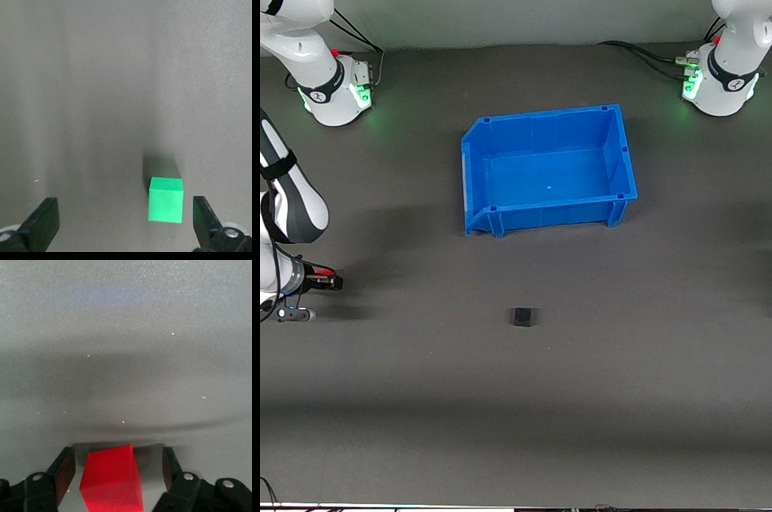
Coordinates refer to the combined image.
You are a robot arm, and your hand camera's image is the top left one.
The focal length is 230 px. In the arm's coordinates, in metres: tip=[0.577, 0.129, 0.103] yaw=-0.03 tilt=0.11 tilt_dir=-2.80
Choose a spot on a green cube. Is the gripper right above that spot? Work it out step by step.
Green cube: at (166, 200)
Where the gripper would land: (141, 166)
Gap right in the picture ≈ 0.028 m
Gap up in the picture ≈ -0.027 m
Picture right, in the arm's axes = (cos(yaw), sin(yaw)) = (cos(-0.03), sin(-0.03)) = (1.000, -0.030)
Picture up, in the arm's axes = (-sin(yaw), cos(yaw)) = (0.030, 1.000)
Move = gap right · picture right + gap up · picture up = 0.028 · (1.000, -0.030) + (-0.027) · (0.030, 1.000) = (0.027, -0.028) m
New position = tip + move = (0.577, 0.129) + (0.027, -0.028) = (0.604, 0.101) m
Distance to move = √(0.027² + (-0.028)²) = 0.039 m
Lined up (within 0.02 m)? 0.039 ≥ 0.02, so no
